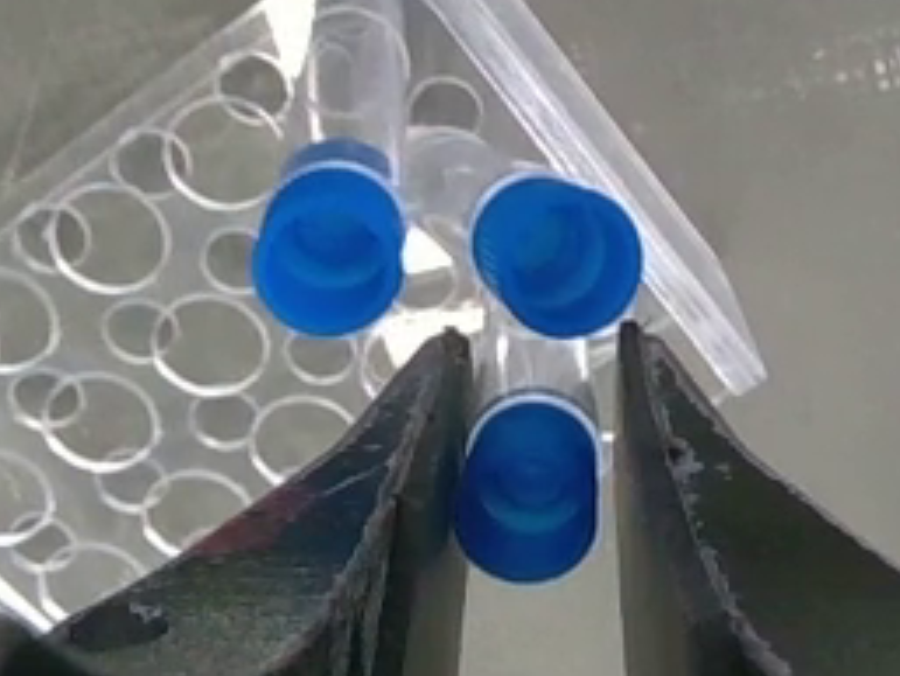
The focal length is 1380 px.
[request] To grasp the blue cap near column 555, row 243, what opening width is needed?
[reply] 1.5 cm
